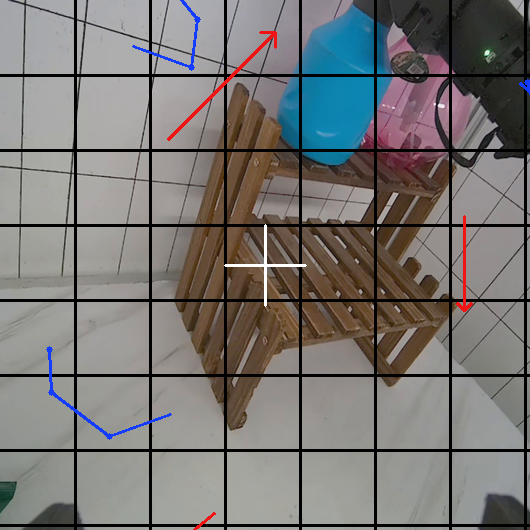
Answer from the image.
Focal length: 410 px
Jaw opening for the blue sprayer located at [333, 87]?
88 mm
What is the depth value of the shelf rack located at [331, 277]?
505 mm
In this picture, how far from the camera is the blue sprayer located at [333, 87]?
383 mm
